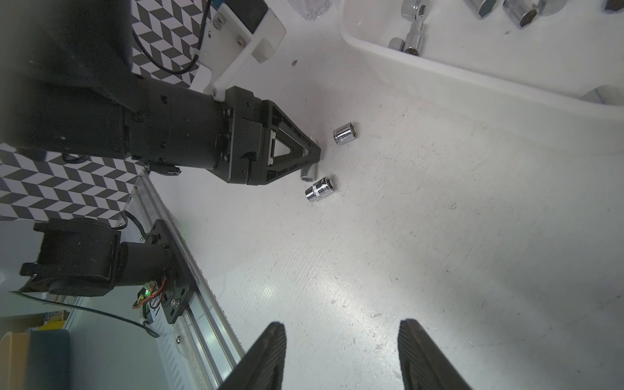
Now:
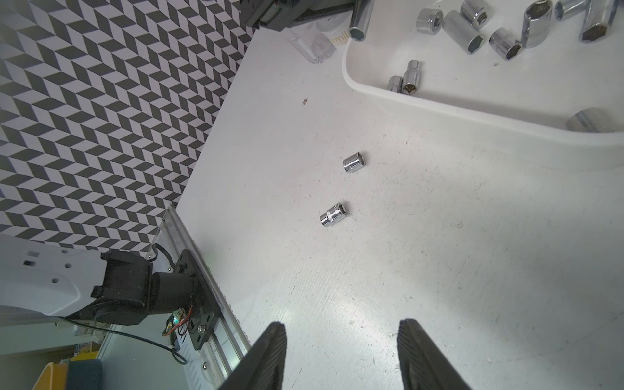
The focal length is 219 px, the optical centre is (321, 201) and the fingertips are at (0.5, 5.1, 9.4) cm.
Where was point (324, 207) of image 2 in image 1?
[310, 181]
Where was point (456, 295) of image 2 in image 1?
[443, 278]
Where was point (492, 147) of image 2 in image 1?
[495, 123]
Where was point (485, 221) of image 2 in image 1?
[480, 203]
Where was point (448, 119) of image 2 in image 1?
[453, 86]
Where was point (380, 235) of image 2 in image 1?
[368, 213]
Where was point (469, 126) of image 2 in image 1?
[476, 93]
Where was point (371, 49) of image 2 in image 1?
[372, 5]
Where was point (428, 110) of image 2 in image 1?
[432, 73]
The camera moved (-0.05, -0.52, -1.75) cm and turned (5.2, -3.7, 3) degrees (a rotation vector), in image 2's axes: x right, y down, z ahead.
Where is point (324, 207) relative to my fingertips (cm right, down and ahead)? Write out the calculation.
In image 1: (310, 181)
Lens distortion: small
With the camera's turn undone = (310, 181) rotated by (-5.2, 3.7, -3) degrees = (324, 201)
Parallax in y = 201 - 207 = -6 px, too small to triangulate
Depth by eye ≈ 26.5 cm
Right of the camera = (x - centre x) × depth / focal length = (324 - 321) × 26.5 / 219 = 0.4 cm
Down from the camera = (y - centre y) × depth / focal length = (207 - 201) × 26.5 / 219 = 0.7 cm
From the fingertips = (right, down, depth) - fingertips = (0.4, 0.7, 26.5) - (0.5, 5.1, 9.4) = (-0.1, -4.4, 17.1) cm
Between the fingers? no
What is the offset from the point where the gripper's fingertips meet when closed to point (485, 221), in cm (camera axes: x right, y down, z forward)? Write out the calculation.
In image 1: (480, 203)
Lens distortion: small
With the camera's turn undone = (480, 203) rotated by (-5.2, 3.7, -3) degrees = (504, 214)
Parallax in x = 504 - 485 = 19 px
Pixels from centre = 504 - 321 = 183 px
Depth = (focal length × move right - pixels from centre × move ahead) / parallax = (219 × (-0.05) - 183 × (-1.75)) / 19 = (-10.95 - (-320.25)) / 19 = 309.3 / 19 = 16.3 cm
Right of the camera = (x - centre x) × depth / focal length = (485 - 321) × 16.3 / 219 = 12.2 cm
Down from the camera = (y - centre y) × depth / focal length = (221 - 201) × 16.3 / 219 = 1.5 cm
From the fingertips = (right, down, depth) - fingertips = (12.2, 1.5, 16.3) - (0.5, 5.1, 9.4) = (11.7, -3.6, 6.9) cm
Between the fingers? no
